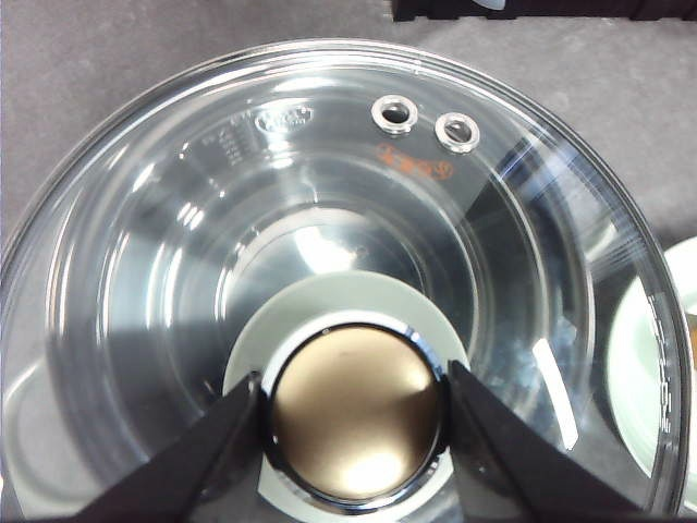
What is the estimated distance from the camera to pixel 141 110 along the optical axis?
174 mm

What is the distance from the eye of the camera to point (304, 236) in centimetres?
31.3

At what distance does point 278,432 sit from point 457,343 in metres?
0.064

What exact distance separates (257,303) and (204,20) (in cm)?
22.0

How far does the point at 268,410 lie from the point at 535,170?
0.477 ft

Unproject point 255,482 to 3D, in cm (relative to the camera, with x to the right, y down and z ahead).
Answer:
(-2.3, 4.8, 10.7)

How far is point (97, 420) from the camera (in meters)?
0.199

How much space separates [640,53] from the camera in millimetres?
399

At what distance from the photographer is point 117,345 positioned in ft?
0.704

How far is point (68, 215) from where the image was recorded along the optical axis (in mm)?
175

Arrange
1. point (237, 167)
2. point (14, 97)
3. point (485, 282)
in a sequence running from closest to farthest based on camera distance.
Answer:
point (237, 167) < point (485, 282) < point (14, 97)

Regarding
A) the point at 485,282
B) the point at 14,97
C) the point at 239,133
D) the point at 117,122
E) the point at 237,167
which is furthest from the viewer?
the point at 14,97

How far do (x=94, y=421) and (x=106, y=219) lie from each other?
0.264 feet

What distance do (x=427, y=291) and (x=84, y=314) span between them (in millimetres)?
191

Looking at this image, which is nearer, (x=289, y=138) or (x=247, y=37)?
(x=289, y=138)

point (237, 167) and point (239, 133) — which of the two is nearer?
point (239, 133)

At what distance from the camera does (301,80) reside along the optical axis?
0.181 m

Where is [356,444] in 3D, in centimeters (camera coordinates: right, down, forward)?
(-0.1, 4.2, 11.4)

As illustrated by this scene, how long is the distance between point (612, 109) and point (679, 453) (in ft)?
0.988

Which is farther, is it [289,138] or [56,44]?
[56,44]

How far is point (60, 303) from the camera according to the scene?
0.181 meters

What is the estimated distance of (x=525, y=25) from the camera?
1.287 feet

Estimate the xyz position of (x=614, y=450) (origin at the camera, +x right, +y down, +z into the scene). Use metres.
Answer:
(0.185, 0.140, 0.366)
